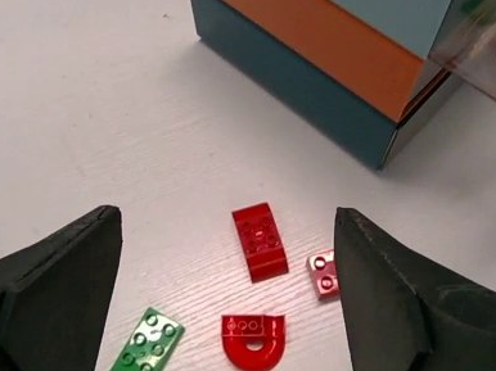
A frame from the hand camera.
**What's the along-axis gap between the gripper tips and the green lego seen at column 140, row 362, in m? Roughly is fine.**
0.04 m along the approach axis.

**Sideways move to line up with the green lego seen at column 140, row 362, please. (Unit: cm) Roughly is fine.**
Best guess: 7 cm to the left.

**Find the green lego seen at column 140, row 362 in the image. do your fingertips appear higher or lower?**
The fingertips are higher in the image.

